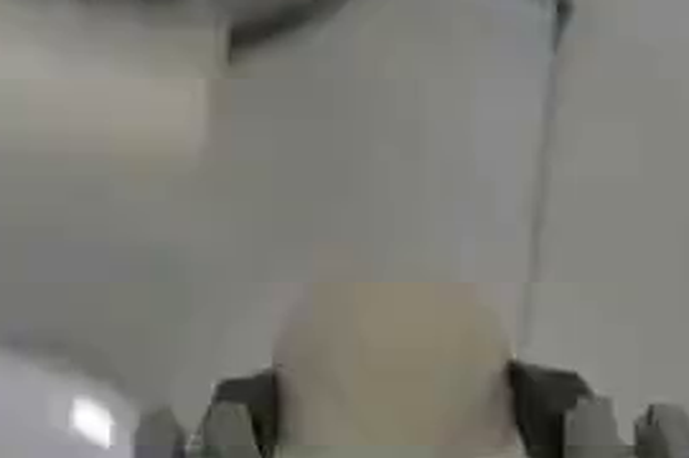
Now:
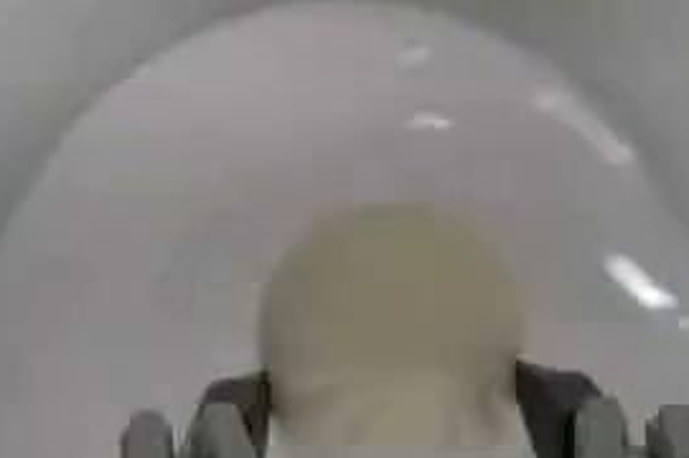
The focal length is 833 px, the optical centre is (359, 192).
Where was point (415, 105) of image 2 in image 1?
[14, 431]
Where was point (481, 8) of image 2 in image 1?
[113, 332]
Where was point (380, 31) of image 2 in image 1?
out of view
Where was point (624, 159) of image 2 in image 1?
out of view
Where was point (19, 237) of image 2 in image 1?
out of view
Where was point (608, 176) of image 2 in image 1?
out of view
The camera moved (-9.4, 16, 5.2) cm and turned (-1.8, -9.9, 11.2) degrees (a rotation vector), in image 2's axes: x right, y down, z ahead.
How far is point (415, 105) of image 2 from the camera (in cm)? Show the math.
Match in image 1: (14, 431)
Lens distortion: small
Without the rotation = (14, 431) rotated by (1.8, 9.9, -11.2) degrees = (221, 437)
Disparity in y = 437 − 105 = 332 px
Pixels from centre = 437 − 192 = 245 px
Depth = (focal length × move down − pixels from centre × move ahead) / disparity = (833 × 16 − 245 × 5.2) / 332 = (13328 − 1274) / 332 = 12054 / 332 = 36.3 cm
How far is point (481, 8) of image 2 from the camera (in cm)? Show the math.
Match in image 1: (113, 332)
Lens distortion: small
Without the rotation = (113, 332) rotated by (1.8, 9.9, -11.2) degrees = (291, 331)
Disparity in y = 331 − 8 = 323 px
Pixels from centre = 331 − 192 = 139 px
Depth = (focal length × move down − pixels from centre × move ahead) / disparity = (833 × 16 − 139 × 5.2) / 323 = (13328 − 722.8) / 323 = 12605.2 / 323 = 39.0 cm
